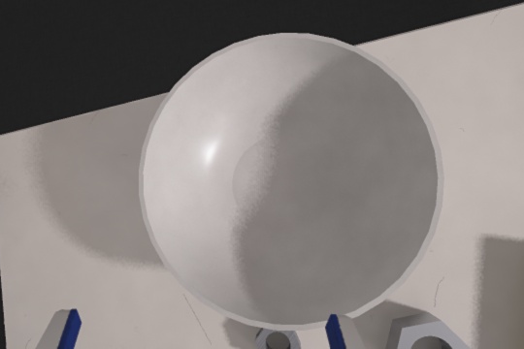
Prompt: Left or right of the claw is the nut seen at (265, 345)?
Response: Right

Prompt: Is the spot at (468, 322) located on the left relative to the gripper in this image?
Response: No

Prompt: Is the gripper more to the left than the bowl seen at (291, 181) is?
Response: Yes

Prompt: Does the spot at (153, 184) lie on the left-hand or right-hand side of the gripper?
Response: Left

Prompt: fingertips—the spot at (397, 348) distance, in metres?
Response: Roughly 0.150 m

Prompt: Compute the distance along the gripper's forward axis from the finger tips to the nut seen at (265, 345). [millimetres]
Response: Roughly 47 mm

